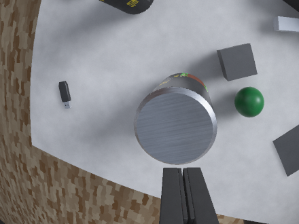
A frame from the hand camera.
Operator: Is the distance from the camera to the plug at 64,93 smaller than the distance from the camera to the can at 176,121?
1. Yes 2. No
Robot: 2. No
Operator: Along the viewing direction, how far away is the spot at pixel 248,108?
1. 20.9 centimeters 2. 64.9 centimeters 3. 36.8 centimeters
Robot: 1. 20.9 centimeters
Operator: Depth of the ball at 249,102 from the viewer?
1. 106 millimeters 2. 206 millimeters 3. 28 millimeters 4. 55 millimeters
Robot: 2. 206 millimeters
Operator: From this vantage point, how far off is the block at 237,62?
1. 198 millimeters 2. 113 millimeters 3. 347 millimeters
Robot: 1. 198 millimeters
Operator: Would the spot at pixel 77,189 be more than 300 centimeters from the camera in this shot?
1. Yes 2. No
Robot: 2. No
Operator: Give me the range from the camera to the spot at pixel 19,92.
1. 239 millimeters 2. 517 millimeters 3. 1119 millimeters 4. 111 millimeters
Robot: 3. 1119 millimeters
